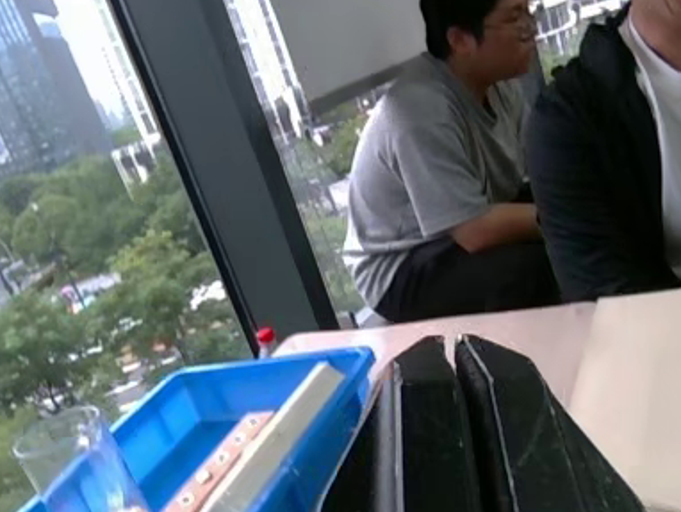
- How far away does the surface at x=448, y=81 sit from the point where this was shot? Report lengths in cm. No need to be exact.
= 128
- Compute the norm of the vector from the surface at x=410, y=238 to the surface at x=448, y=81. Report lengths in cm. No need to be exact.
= 29
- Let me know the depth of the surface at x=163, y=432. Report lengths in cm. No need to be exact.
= 68
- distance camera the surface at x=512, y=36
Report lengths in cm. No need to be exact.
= 126
